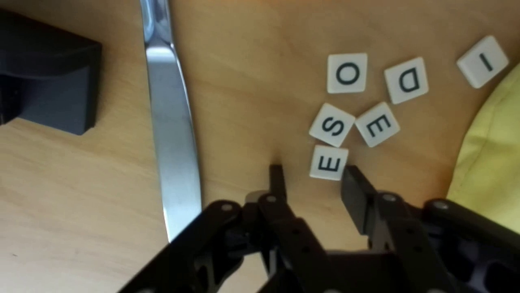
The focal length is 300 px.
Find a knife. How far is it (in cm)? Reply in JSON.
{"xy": [172, 125], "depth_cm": 15.1}
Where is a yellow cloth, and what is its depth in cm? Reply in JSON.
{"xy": [484, 188], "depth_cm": 15.0}
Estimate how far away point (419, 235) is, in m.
0.095
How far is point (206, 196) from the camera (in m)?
0.170
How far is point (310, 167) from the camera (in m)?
0.166
